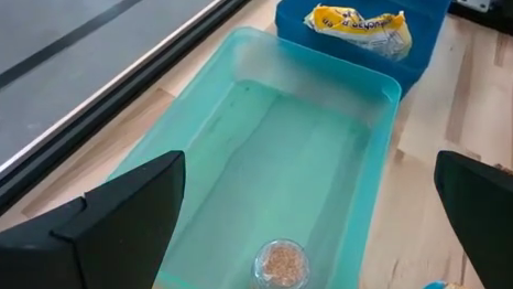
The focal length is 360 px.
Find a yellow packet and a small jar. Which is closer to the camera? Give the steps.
Yellow packet: pixel (379, 33), depth ≈ 39.2 cm
Small jar: pixel (281, 264), depth ≈ 23.4 cm
Comparison: 23.4 < 39.2
Closer: small jar
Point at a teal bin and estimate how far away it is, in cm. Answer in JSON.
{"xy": [279, 120], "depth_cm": 39.3}
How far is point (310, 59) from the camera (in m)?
0.381
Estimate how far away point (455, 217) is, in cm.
9.6
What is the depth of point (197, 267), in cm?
28.2
